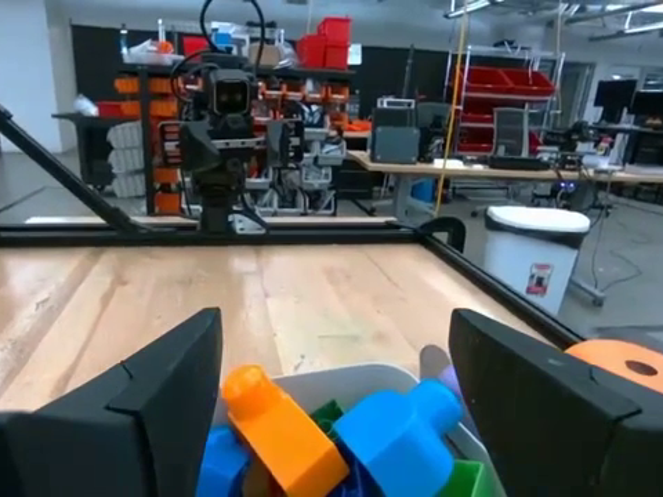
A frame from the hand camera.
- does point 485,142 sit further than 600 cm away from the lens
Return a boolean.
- false
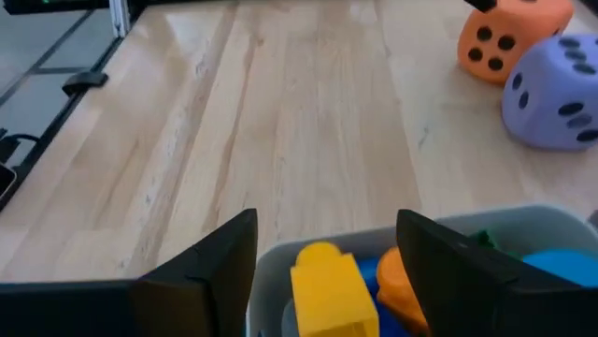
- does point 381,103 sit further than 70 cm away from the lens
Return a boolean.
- false
